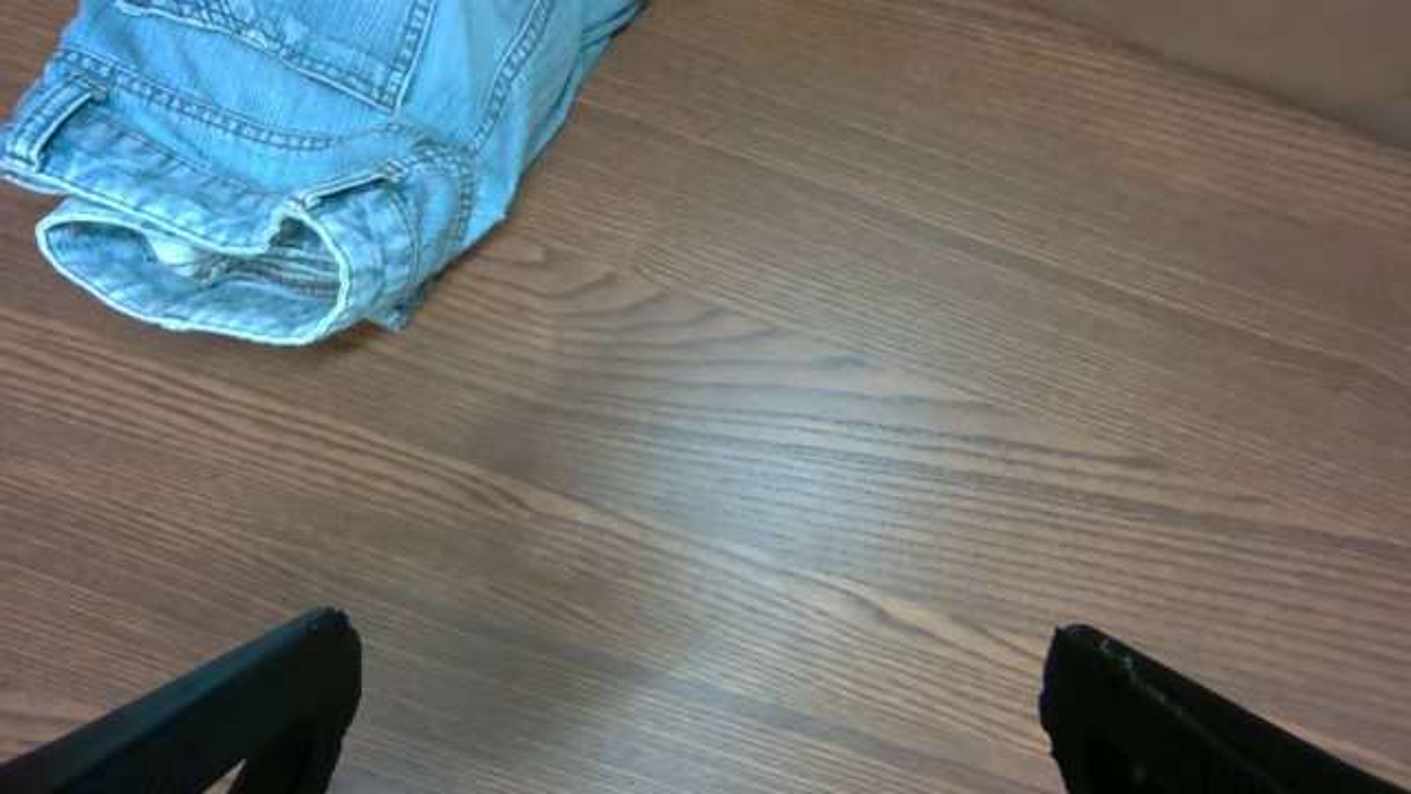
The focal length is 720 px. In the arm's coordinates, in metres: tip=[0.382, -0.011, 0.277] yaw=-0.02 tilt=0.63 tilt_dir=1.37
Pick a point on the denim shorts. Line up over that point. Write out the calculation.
Denim shorts: pixel (287, 144)
Spot straight below the gripper: (632, 550)
Error right in the image ≈ -0.171 m
Error up in the image ≈ 0.191 m
Image right, in the arm's axes = (cos(yaw), sin(yaw)) = (cos(-0.02), sin(-0.02)) = (1.000, -0.020)
Image up, in the arm's axes = (-sin(yaw), cos(yaw)) = (0.020, 1.000)
Move = error right × image right + error up × image up = -0.171 × (1.000, -0.020) + 0.191 × (0.020, 1.000) = (-0.167, 0.194) m
Goal = tip + move = (0.382, -0.011) + (-0.167, 0.194) = (0.215, 0.183) m
Distance to move = √((-0.167)² + 0.194²) = 0.256 m
Already lined up (within 0.02 m)? 0.256 ≥ 0.02, so no
